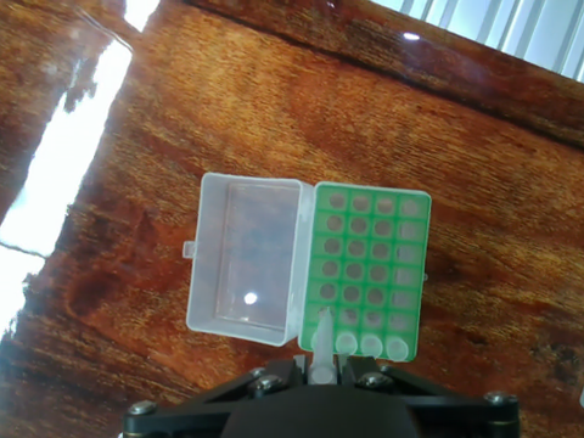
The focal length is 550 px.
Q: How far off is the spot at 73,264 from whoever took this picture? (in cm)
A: 55.0 centimeters
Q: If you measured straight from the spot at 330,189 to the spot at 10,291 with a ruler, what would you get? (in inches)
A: 13.7 inches
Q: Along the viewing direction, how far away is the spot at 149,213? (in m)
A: 0.546 meters
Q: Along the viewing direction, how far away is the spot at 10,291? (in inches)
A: 21.8 inches
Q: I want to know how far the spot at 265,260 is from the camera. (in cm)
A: 50.4 centimeters
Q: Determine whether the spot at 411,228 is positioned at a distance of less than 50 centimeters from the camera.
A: Yep
